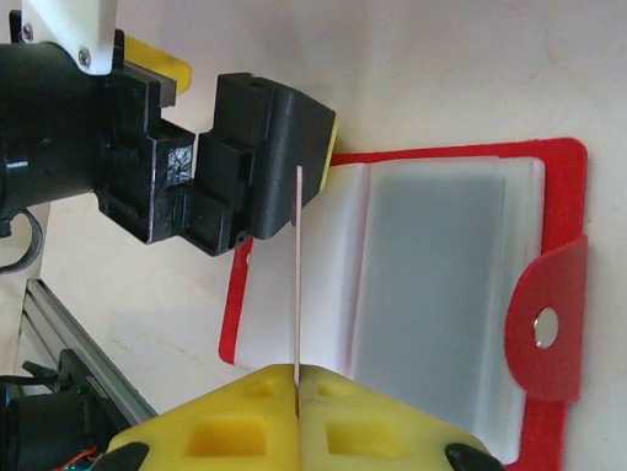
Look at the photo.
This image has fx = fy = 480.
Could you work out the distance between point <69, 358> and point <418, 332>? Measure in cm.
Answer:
Close to 39.7 centimeters.
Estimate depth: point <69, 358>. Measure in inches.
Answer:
Close to 18.1 inches.
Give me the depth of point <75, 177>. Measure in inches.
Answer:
That's 6.5 inches.
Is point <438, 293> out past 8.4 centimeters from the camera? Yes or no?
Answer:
Yes
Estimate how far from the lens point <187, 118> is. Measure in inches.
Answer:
About 13.6 inches from the camera.
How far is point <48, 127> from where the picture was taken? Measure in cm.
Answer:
Close to 14.9 centimeters.
